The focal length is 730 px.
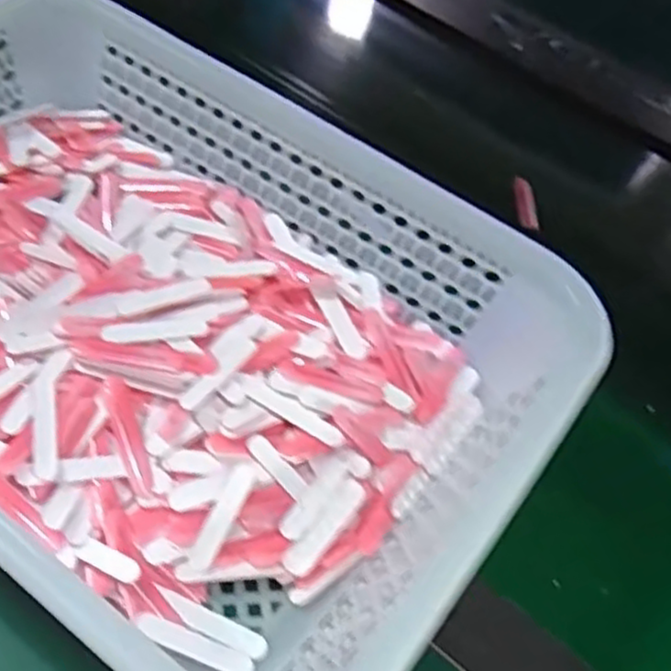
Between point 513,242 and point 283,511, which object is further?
point 513,242

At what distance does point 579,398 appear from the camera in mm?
320

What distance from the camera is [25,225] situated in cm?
36.1

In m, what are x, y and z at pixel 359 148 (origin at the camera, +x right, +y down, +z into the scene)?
(0.008, -0.088, 0.377)

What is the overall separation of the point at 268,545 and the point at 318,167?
0.19 metres

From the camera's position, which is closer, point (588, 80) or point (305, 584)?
point (305, 584)

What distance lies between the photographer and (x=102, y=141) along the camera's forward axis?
0.42 meters

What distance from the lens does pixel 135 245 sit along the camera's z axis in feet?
1.24

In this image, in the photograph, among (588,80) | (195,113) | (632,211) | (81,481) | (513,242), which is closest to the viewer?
(81,481)

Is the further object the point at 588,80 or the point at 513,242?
the point at 588,80

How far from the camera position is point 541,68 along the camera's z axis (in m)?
0.68

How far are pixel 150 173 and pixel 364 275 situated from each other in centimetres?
13.3

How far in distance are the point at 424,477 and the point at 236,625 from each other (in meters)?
0.11

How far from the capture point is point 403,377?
368 mm

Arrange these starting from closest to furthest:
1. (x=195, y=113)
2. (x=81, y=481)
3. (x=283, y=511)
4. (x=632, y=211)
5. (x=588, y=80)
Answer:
(x=81, y=481), (x=283, y=511), (x=195, y=113), (x=588, y=80), (x=632, y=211)

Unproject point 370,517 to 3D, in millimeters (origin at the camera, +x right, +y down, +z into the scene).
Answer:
(14, 82, 329)

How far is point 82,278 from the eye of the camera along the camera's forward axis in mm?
346

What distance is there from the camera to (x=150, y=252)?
379 mm

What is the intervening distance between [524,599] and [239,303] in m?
0.19

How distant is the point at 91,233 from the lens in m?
0.38

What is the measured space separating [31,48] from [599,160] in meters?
1.10

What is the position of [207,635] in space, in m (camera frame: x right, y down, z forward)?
(-0.052, 0.124, 0.284)

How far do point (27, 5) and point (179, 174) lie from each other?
0.395 ft
